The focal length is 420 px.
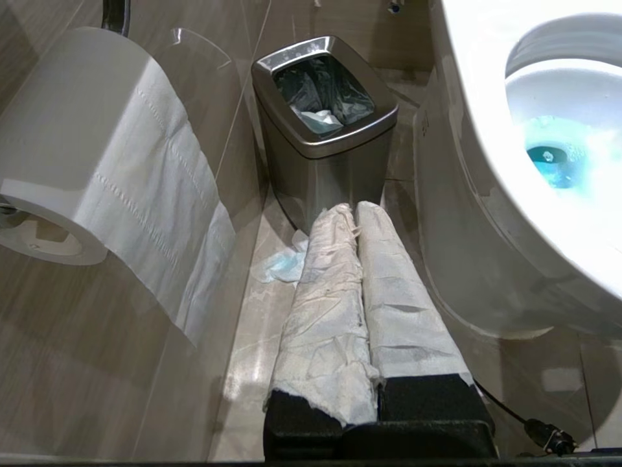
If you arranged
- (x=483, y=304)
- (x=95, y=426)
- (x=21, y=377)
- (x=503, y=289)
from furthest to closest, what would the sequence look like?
(x=483, y=304), (x=503, y=289), (x=95, y=426), (x=21, y=377)

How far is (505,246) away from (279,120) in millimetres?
365

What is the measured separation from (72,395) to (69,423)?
23mm

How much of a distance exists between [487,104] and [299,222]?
438mm

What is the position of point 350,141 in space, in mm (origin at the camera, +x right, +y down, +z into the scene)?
(57, -135, 611)

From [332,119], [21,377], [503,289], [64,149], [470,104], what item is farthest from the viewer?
[332,119]

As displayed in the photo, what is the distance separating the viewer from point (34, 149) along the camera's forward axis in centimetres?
18.0

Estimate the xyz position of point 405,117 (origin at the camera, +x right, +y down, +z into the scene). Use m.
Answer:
(0.240, -0.294, 1.062)

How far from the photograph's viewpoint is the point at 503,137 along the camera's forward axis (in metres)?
0.438

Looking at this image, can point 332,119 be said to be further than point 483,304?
Yes

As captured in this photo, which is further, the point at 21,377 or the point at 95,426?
the point at 95,426

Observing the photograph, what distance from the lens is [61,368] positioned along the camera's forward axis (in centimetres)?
31.1

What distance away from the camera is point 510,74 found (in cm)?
56.9

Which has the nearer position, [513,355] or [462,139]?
[462,139]

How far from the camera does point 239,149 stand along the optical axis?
704 millimetres

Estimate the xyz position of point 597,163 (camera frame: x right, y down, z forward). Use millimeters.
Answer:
(430, -106, 622)

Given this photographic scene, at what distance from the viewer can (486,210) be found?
45.3cm

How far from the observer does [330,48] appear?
710 mm

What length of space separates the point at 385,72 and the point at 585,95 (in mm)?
669

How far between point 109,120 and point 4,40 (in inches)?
4.13

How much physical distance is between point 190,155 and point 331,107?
23.03 inches

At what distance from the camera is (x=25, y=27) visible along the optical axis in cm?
25.2

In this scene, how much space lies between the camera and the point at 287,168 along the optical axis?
2.315 ft
